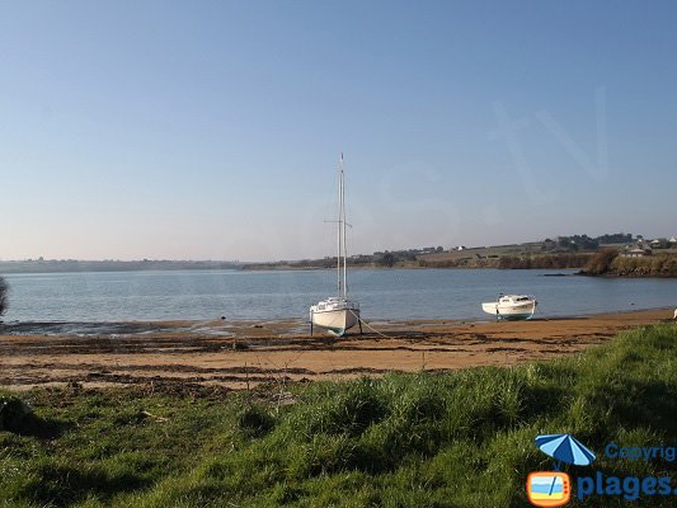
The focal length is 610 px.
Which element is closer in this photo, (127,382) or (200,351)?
(127,382)

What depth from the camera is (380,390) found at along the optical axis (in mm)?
7850

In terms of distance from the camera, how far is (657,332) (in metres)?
11.4

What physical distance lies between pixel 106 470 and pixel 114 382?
8.98 meters

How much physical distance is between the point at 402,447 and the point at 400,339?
23.9 m

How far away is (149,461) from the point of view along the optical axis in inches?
281

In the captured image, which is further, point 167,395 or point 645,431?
point 167,395

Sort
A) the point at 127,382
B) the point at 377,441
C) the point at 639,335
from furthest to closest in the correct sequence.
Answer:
the point at 127,382
the point at 639,335
the point at 377,441

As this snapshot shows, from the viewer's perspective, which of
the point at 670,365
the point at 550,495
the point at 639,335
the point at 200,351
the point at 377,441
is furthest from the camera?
the point at 200,351

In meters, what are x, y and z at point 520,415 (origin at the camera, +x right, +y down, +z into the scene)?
(2.06, 1.84, 6.96)

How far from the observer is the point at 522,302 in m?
42.3

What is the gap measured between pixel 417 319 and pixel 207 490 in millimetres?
39147

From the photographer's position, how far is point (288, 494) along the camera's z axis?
19.0 feet

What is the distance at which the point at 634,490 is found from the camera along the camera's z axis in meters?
5.74

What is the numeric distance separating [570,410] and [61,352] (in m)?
24.6

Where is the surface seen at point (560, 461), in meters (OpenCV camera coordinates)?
(2.16, 2.02, 5.96)

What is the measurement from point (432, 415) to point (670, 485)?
242cm

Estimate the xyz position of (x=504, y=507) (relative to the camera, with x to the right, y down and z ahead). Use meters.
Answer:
(1.45, 2.21, 5.34)

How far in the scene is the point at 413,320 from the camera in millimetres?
43413

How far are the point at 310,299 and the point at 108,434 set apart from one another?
62115mm

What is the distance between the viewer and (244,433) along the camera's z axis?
7539 millimetres

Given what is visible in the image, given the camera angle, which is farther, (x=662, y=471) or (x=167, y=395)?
(x=167, y=395)

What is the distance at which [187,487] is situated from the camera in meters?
5.99
